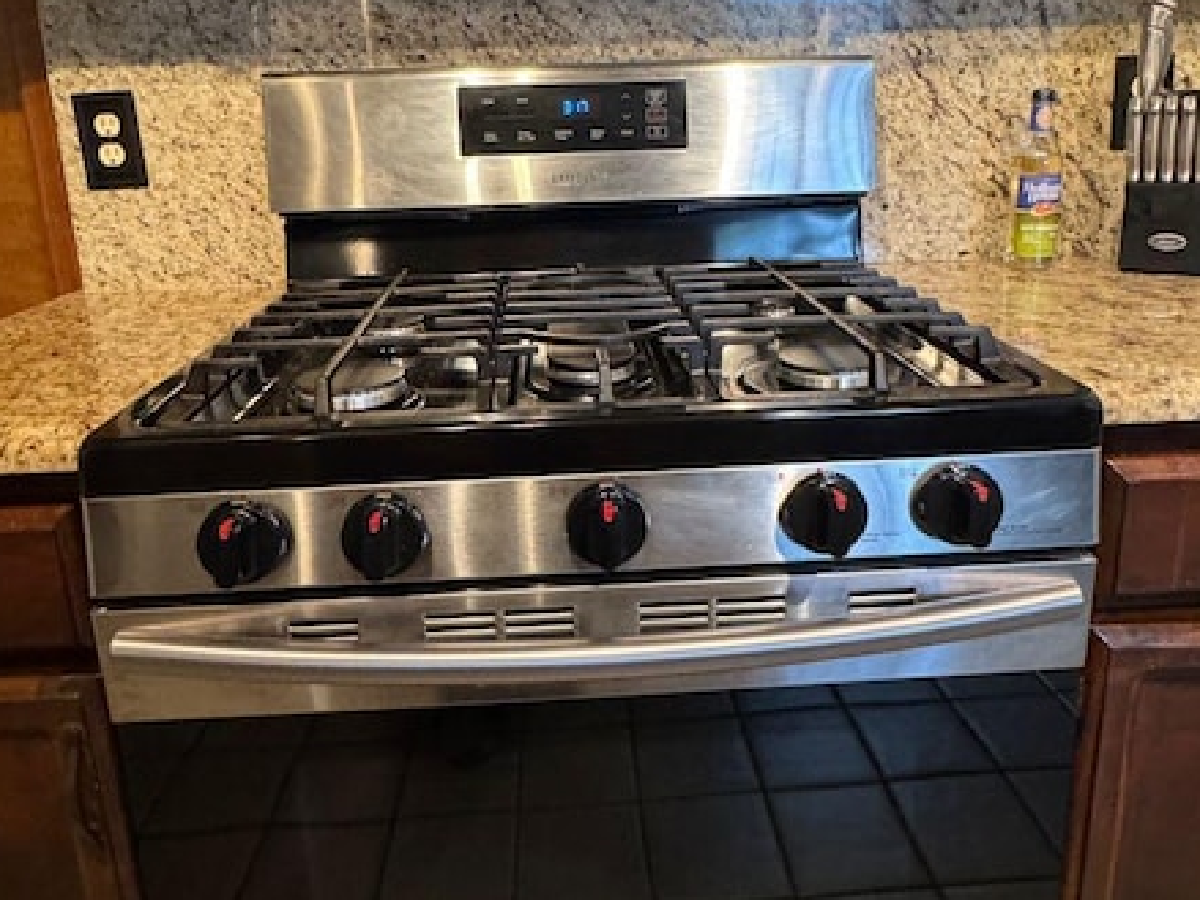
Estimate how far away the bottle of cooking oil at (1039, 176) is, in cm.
137.8
